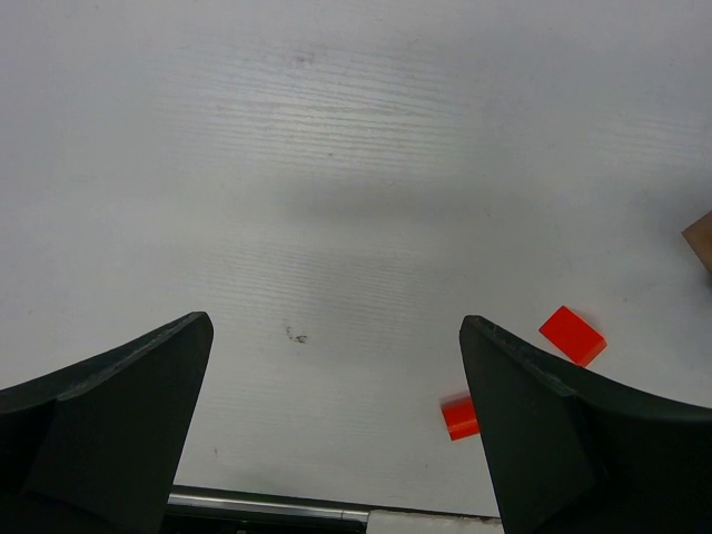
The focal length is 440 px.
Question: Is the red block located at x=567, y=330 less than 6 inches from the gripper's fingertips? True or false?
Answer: false

